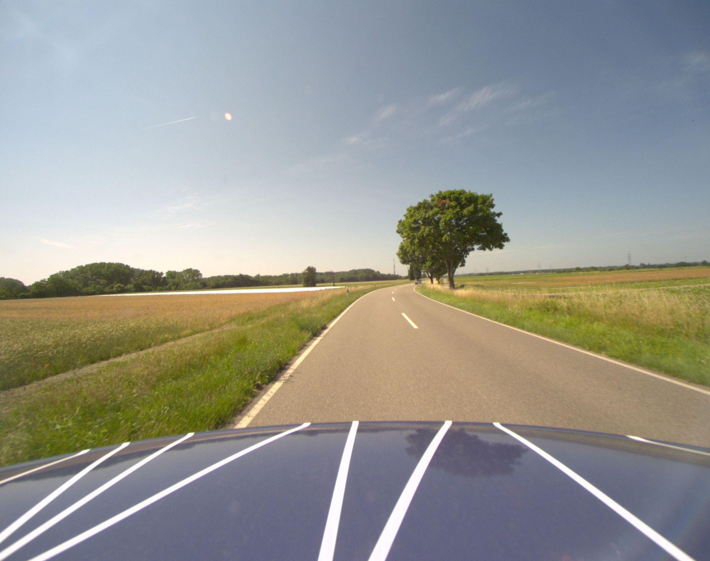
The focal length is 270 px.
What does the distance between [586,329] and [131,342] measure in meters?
15.0

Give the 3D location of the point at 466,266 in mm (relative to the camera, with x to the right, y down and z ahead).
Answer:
(12511, -1622, 30743)

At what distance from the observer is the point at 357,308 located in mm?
16031

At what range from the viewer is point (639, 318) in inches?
267

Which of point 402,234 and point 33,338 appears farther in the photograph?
point 402,234

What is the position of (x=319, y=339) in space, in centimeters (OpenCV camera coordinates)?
(-101, 171, 789)

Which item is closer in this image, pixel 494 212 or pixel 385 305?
pixel 385 305

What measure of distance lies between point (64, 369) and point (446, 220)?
24068mm

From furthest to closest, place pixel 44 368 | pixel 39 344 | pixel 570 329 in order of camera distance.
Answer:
1. pixel 39 344
2. pixel 44 368
3. pixel 570 329

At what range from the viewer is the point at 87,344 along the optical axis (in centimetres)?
904

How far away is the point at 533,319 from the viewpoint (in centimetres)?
901

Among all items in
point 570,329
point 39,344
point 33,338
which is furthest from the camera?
point 33,338

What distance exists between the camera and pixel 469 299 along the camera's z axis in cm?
1835

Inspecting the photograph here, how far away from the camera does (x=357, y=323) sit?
1075 centimetres

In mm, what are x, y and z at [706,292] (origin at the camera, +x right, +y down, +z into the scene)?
(31686, 1089, 24557)

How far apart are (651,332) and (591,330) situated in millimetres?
1034

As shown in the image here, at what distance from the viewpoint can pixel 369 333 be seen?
8506 mm

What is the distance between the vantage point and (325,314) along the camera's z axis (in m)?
13.0

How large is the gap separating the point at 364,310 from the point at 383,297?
10514 millimetres

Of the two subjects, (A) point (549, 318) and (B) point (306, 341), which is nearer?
(B) point (306, 341)

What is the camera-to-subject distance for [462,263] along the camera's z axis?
101 ft

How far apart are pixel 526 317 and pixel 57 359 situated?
48.4ft

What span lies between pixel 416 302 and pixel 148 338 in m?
14.9
